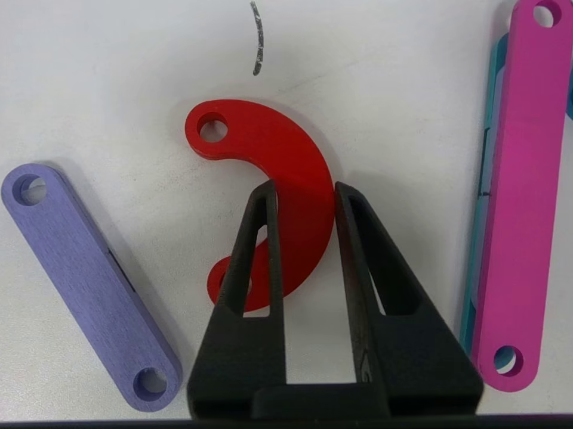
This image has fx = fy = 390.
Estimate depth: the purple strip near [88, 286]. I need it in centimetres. The purple strip near [88, 286] has a depth from the camera of 11.8 cm.
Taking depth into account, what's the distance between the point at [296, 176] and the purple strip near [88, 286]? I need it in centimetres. The distance separating the point at [296, 176] and the purple strip near [88, 286] is roughly 7.3 cm.
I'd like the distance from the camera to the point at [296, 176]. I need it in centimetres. The depth of the point at [296, 176] is 12.0 cm.
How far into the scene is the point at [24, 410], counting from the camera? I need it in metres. Looking through the camera, the point at [24, 410] is about 0.124 m away.
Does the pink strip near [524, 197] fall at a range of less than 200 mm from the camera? yes
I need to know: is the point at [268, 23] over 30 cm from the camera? no
